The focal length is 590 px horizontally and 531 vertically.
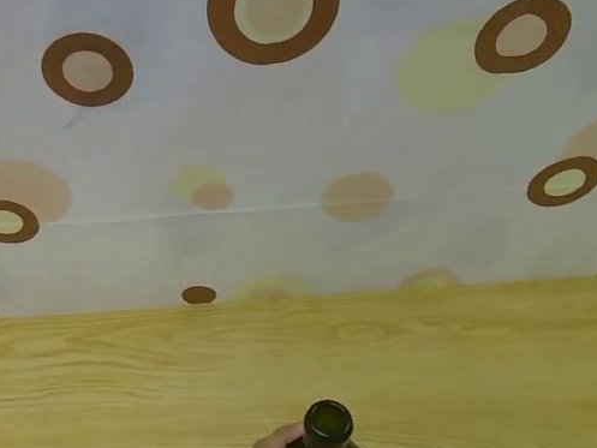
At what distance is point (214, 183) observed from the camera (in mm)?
600

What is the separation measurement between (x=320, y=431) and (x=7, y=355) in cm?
49.4

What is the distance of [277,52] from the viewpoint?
1.604 ft

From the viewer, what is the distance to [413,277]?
770 mm

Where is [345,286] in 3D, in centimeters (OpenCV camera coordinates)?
(5.7, 8.6, 75.6)

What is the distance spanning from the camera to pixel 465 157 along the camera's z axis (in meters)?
0.619

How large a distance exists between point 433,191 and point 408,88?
0.156 meters

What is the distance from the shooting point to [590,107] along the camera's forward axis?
587 millimetres

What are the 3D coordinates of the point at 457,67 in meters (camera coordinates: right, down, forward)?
(0.130, -0.146, 0.527)

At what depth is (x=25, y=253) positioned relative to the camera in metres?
0.639

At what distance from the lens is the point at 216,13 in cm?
45.4

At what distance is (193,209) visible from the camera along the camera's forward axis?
2.033ft

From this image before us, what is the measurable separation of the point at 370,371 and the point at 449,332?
0.112 metres

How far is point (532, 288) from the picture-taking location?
77.8 centimetres

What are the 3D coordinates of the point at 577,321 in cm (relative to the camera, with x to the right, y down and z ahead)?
(32.0, 12.7, 74.6)
